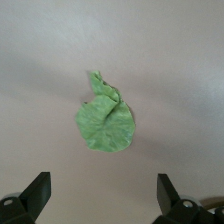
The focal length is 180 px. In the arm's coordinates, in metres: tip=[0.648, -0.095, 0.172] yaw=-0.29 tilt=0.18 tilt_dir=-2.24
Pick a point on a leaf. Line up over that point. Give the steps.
Leaf: at (104, 119)
Going straight down, the gripper lands at: (116, 125)
Error right in the picture ≈ -0.020 m
Error up in the picture ≈ 0.013 m
Picture right, in the arm's axes = (cos(yaw), sin(yaw)) = (cos(-0.29), sin(-0.29)) = (0.958, -0.286)
Picture up, in the arm's axes = (-sin(yaw), cos(yaw)) = (0.286, 0.958)
Move = error right * picture right + error up * picture up = -0.020 * (0.958, -0.286) + 0.013 * (0.286, 0.958) = (-0.015, 0.018) m
Target = tip + move = (0.648, -0.095) + (-0.015, 0.018) = (0.633, -0.077) m
Distance to move = sqrt((-0.015)^2 + 0.018^2) = 0.023 m
Lined up already (within 0.02 m)? 0.023 >= 0.02, so no
